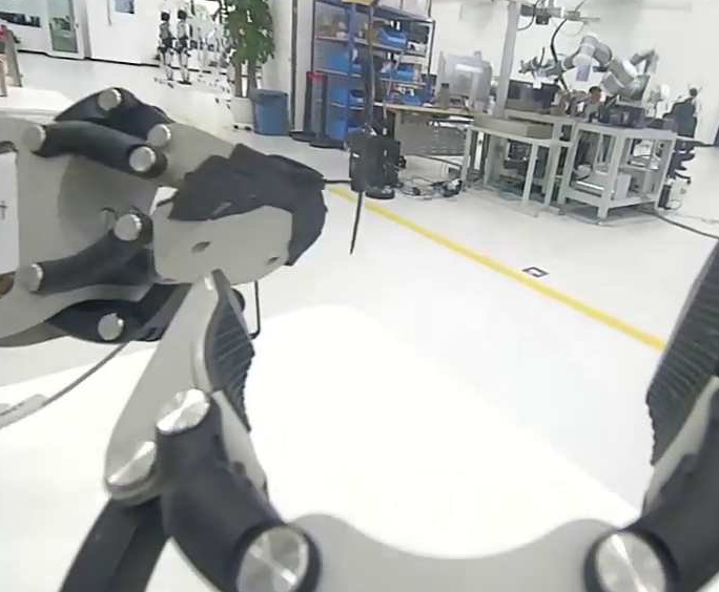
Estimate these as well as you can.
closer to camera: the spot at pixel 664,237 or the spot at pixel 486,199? The spot at pixel 664,237.
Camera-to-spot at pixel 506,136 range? 378 centimetres.
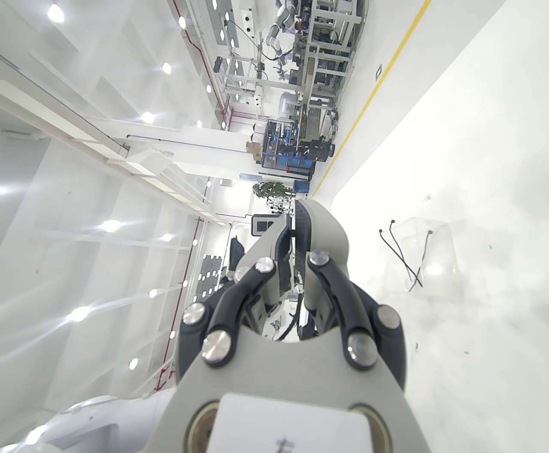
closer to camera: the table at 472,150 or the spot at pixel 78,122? The table at 472,150.
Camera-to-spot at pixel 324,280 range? 8 centimetres.
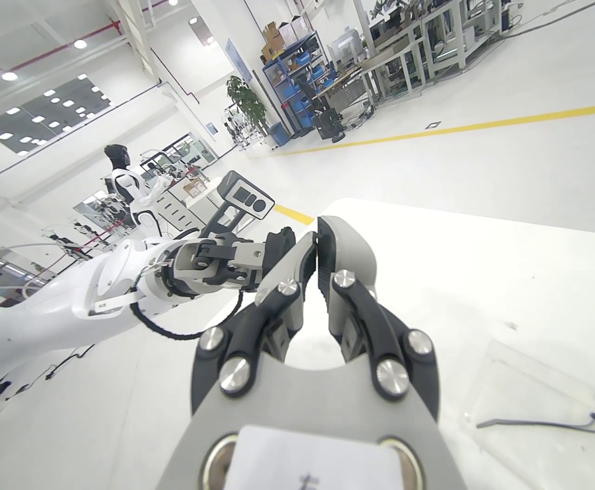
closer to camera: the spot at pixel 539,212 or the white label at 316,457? The white label at 316,457.
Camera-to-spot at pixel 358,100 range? 394 centimetres.
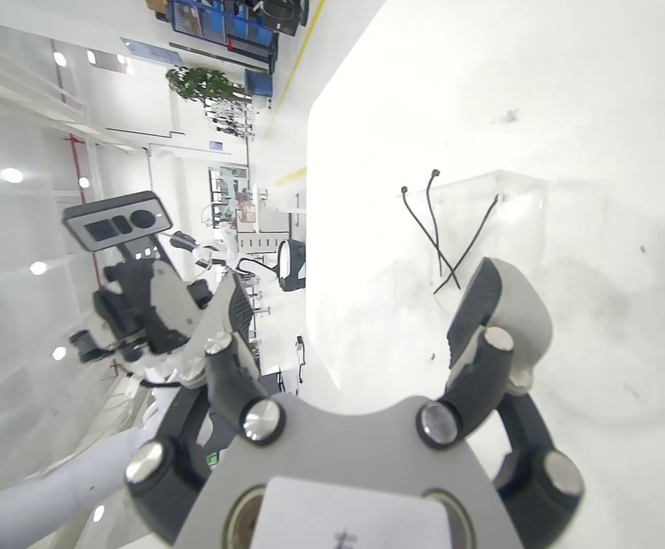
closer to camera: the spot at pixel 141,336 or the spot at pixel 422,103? The spot at pixel 141,336.
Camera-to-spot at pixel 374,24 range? 30 centimetres.
